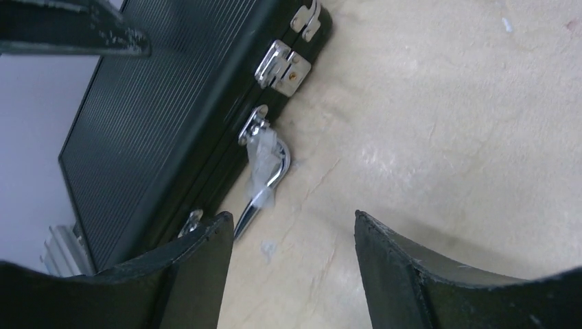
Work out how far the latch @ <281, 66> is from the camera's viewpoint.
19.8 cm
Where along the depth axis is the chrome handle @ <267, 179>, counting from the camera?
22.9 cm
How far would I have to move to get from the chrome handle @ <267, 179> to the latch @ <281, 66> in a straight line?
8.4 cm
Check which of point <202, 168> and point <462, 156> is farther from the camera.
point <202, 168>
Less than 10 cm between the lens and point <447, 205>?
no
Camera-to-point <162, 27> range?
24.5 cm
Determine the distance from point <401, 89> to point <116, 257>.
25.8 cm
